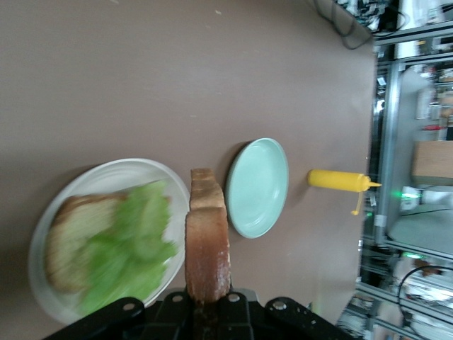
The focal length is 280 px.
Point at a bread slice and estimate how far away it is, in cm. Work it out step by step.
Position in the image: (207, 244)
Endpoints: (185, 235), (228, 235)
Size in the image = 228 − 185 = 43 px
Physical size ≈ 1.9 cm
Depth = focal length × physical size ÷ size in the image = 280 × 1.9 ÷ 43 = 12.4 cm
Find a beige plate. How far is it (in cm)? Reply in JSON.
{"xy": [41, 241], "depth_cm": 27.7}
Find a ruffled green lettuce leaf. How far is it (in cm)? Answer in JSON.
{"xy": [131, 248], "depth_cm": 33.0}
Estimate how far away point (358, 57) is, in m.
1.02
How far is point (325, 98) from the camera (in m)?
0.83
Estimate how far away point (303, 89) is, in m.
0.70
